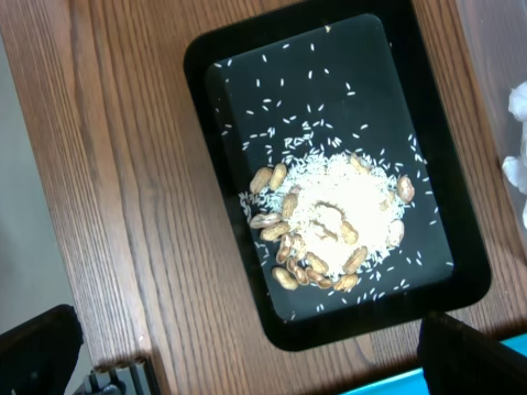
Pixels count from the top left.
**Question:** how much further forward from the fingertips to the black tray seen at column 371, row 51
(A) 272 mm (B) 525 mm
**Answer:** A

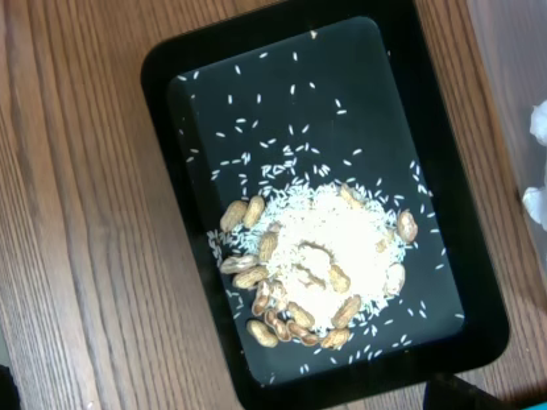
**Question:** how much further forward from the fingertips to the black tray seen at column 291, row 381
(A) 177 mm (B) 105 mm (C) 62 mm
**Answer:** A

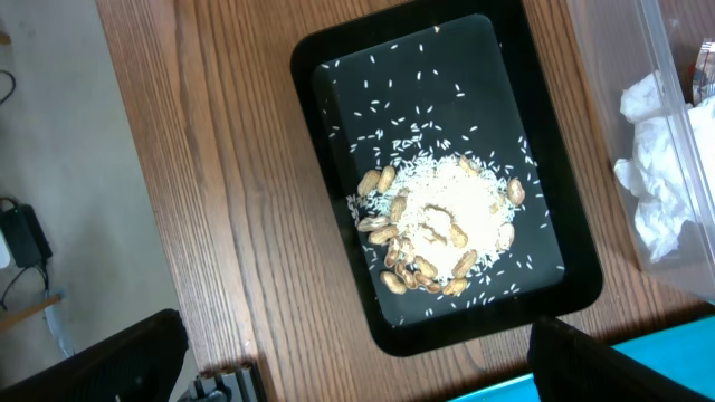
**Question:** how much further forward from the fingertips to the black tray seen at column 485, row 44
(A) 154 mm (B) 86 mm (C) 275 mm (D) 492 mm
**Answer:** C

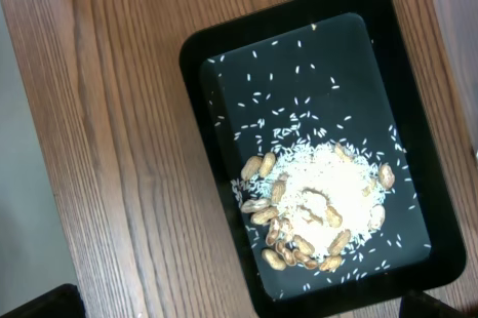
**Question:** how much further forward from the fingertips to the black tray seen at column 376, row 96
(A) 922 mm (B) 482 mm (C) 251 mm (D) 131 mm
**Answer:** C

